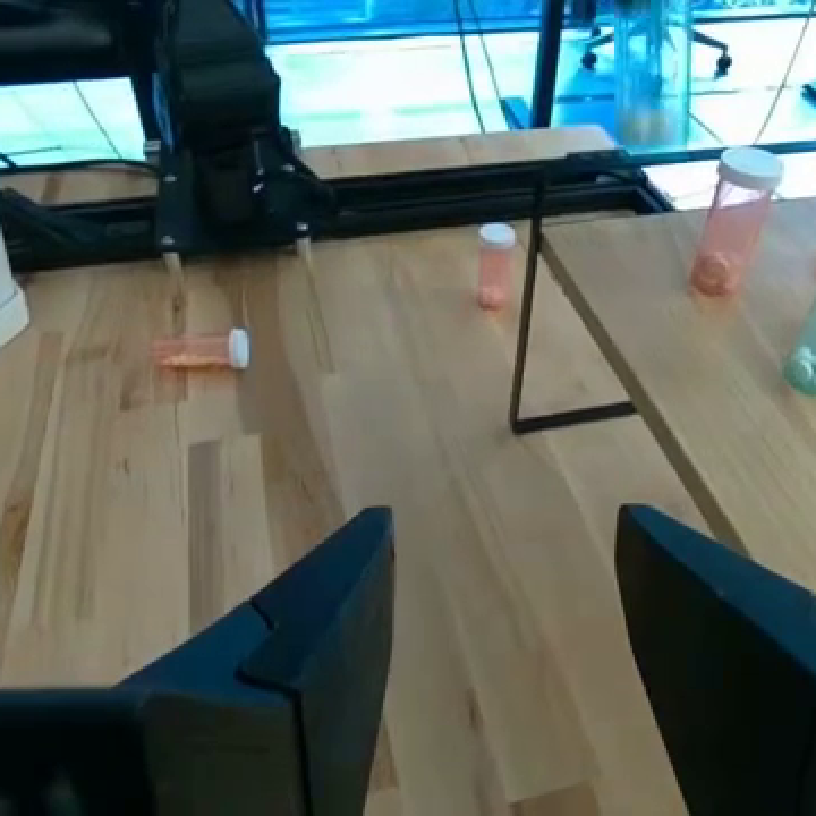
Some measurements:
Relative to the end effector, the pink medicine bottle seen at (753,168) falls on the right.
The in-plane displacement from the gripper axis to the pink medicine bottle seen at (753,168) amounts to 0.117 metres to the right and 0.042 metres up.
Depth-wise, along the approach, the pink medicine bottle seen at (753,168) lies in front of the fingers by 0.225 metres.
